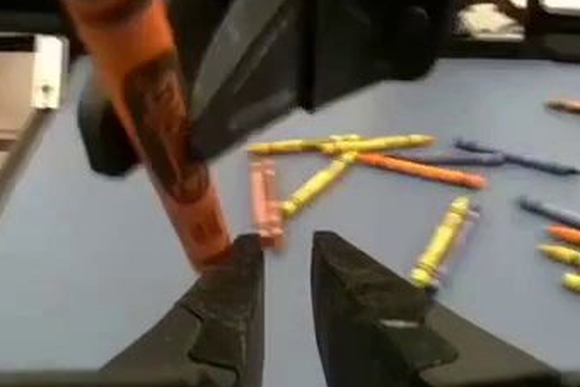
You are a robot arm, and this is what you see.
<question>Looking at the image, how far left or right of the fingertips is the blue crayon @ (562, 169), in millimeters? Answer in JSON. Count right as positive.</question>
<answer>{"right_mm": 235}</answer>
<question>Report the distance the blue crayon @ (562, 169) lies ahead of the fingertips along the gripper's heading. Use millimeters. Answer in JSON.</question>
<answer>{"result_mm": 286}</answer>
